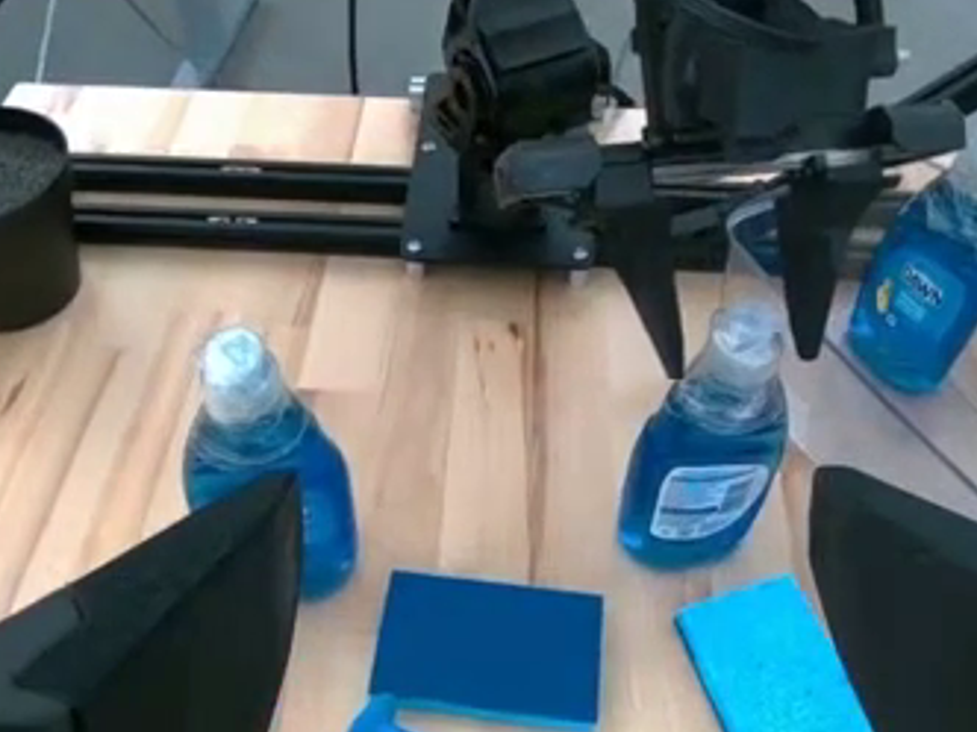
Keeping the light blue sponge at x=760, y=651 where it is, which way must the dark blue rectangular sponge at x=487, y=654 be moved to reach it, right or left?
right

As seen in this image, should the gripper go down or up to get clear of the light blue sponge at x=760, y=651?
up

